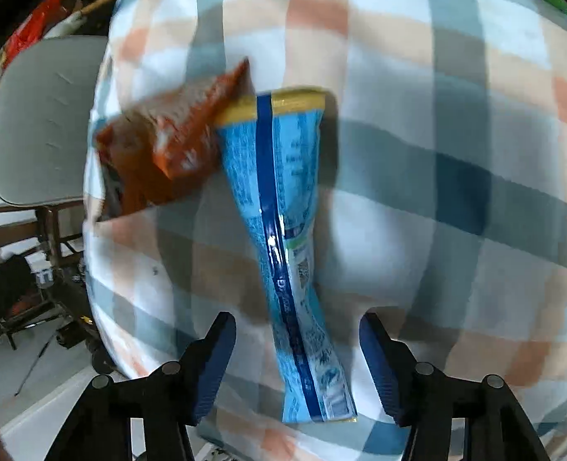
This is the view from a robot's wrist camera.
Input: From where this photo was taken, how far away is the point at 230,162, in centimetres? Reply in plain English.
Output: In this image, the depth of the point at 230,162 is roughly 9.6 cm.
Input: camera to the point at 433,298 distance pls
Use centimetres. Reply in plain English.
Output: The camera sees the point at 433,298 at a depth of 9.9 cm.
Input: Who's farther from the camera here, the point at 220,428 or the point at 384,259? Reply in plain English.
Output: Of the point at 220,428 and the point at 384,259, the more distant from the viewpoint is the point at 220,428.
Input: Is distance camera to the checked tabletop at 444,202 smaller than 5 cm? Return a boolean.
Output: false
